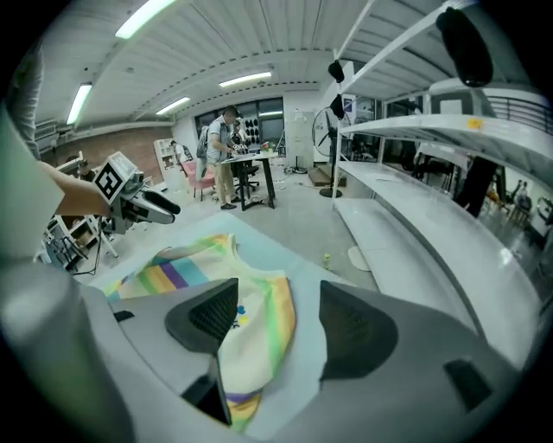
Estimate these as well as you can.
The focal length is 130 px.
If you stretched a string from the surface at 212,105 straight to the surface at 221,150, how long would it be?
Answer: 12.0 feet
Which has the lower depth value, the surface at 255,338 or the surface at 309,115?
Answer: the surface at 255,338
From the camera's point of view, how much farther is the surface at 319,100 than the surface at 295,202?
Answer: 3.4 feet
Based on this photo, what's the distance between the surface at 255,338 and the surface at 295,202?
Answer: 6.3 feet
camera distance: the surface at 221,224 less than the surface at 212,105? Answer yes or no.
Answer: yes
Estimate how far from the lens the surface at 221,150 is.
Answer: 5.1 feet
